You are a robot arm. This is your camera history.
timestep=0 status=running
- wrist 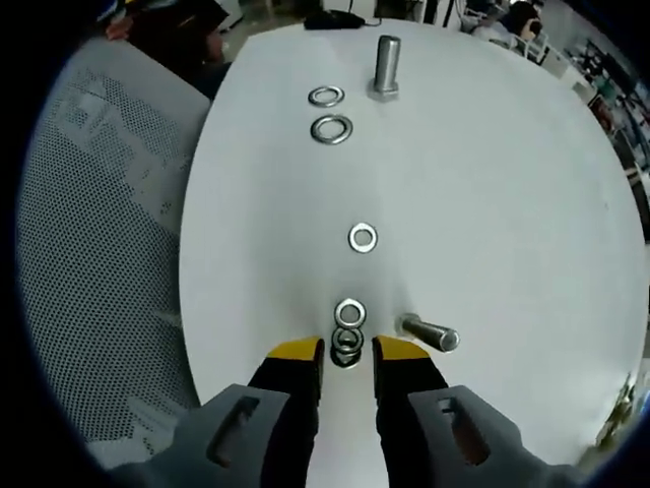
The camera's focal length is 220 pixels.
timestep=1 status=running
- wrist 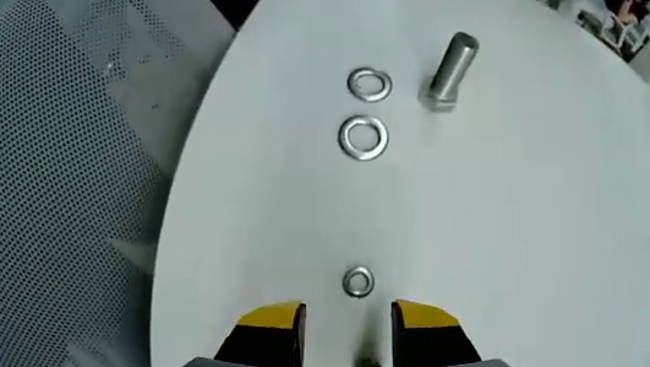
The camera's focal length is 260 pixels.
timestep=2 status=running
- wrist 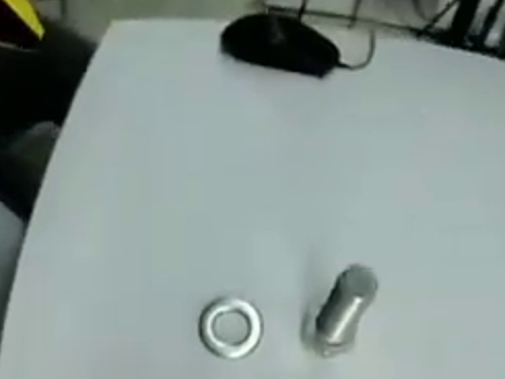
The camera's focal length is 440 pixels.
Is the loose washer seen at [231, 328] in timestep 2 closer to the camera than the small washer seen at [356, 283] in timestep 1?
No
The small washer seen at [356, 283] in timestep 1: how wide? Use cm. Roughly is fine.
Approx. 2 centimeters
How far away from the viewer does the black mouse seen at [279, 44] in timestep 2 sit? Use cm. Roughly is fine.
Approx. 37 centimeters
